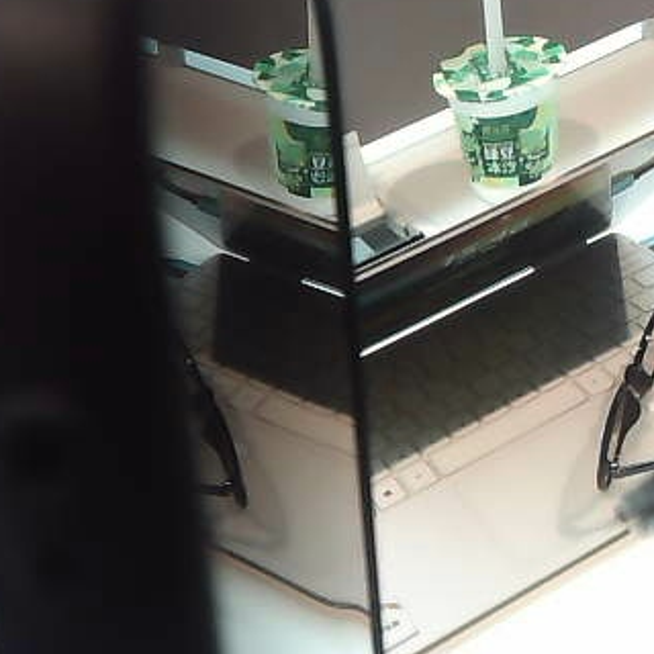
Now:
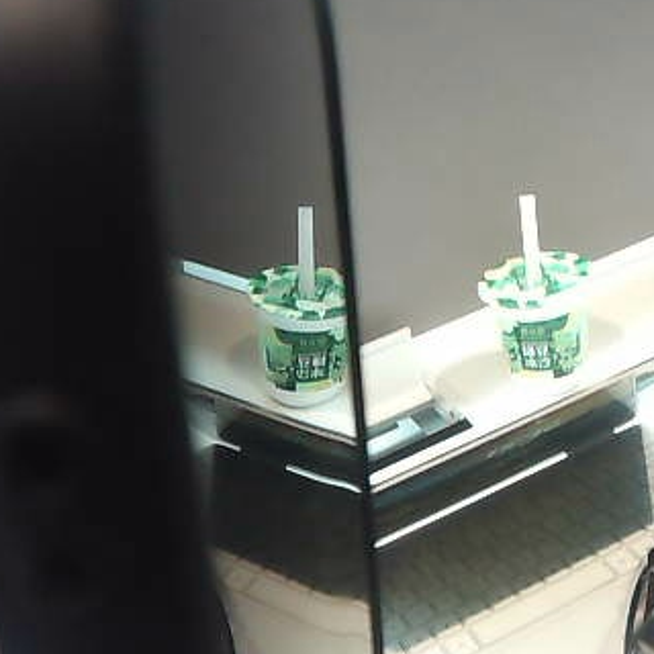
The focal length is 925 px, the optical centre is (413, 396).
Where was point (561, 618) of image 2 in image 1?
[527, 444]
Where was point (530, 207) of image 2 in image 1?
out of view
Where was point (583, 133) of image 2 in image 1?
out of view
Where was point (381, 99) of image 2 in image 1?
out of view
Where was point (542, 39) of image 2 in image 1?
out of view
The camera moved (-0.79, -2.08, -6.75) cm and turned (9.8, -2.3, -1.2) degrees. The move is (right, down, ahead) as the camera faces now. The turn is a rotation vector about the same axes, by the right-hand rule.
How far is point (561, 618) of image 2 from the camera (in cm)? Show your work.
Same point in image 1: (527, 444)
Lens distortion: small
Without the rotation = (527, 444) rotated by (-9.8, 2.3, 1.2) degrees = (565, 609)
Disparity in y = 609 - 618 = -9 px, too small to triangulate
Estimated depth ≈ 55.3 cm
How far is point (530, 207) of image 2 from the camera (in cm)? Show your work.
Same point in image 1: out of view, so can't triangulate
Estimated depth ≈ 71.4 cm
